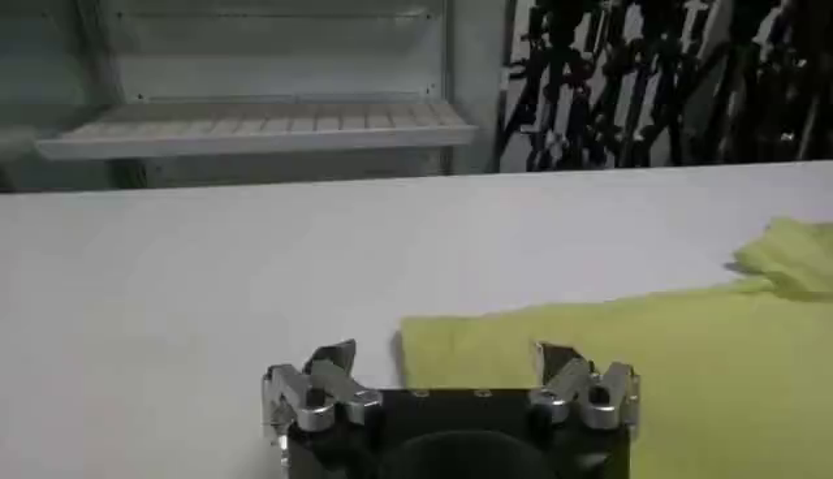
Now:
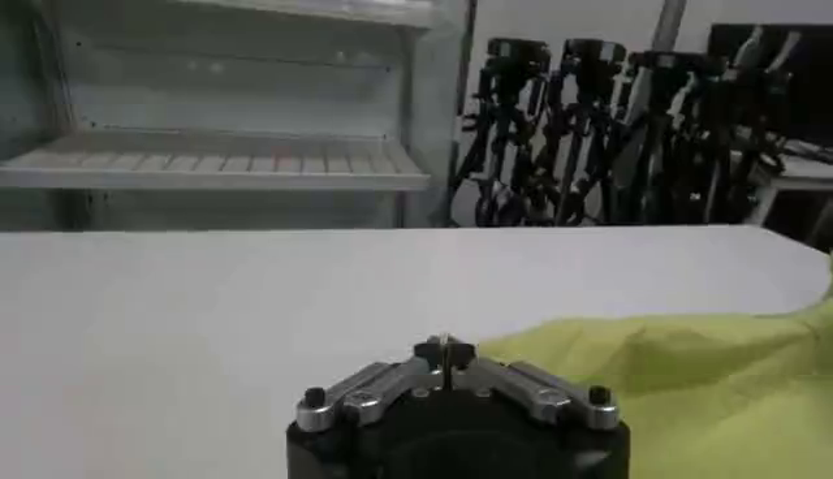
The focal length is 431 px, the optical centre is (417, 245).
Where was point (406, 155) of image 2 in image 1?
[451, 108]
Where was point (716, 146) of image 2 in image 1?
[815, 76]
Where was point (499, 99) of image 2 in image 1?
[551, 39]
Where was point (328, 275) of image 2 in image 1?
[367, 226]
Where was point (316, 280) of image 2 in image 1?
[355, 231]
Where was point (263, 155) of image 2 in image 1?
[305, 116]
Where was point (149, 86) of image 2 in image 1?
[189, 53]
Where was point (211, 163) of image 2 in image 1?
[253, 126]
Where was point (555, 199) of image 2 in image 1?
[616, 150]
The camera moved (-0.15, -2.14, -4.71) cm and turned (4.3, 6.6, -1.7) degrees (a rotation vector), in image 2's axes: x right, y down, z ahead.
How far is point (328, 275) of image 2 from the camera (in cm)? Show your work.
Same point in image 1: (367, 226)
Lens distortion: small
With the camera's turn undone = (367, 226) rotated by (-4.3, -6.6, 1.7) degrees = (316, 256)
Parallax in y = 256 - 275 = -19 px
Pixels from centre = 256 - 245 = 11 px
Depth = (focal length * move down - pixels from centre * move ahead) / parallax = (431 * (-2.14) - 11 * (-4.71)) / (-19) = (-922.34 - (-51.81)) / (-19) = -870.53 / (-19) = 45.8 cm
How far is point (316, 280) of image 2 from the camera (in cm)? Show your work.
Same point in image 1: (355, 231)
Lens distortion: small
With the camera's turn undone = (355, 231) rotated by (-4.3, -6.6, 1.7) degrees = (303, 261)
Parallax in y = 261 - 280 = -19 px
Pixels from centre = 261 - 245 = 16 px
Depth = (focal length * move down - pixels from centre * move ahead) / parallax = (431 * (-2.14) - 16 * (-4.71)) / (-19) = (-922.34 - (-75.36)) / (-19) = -846.98 / (-19) = 44.6 cm
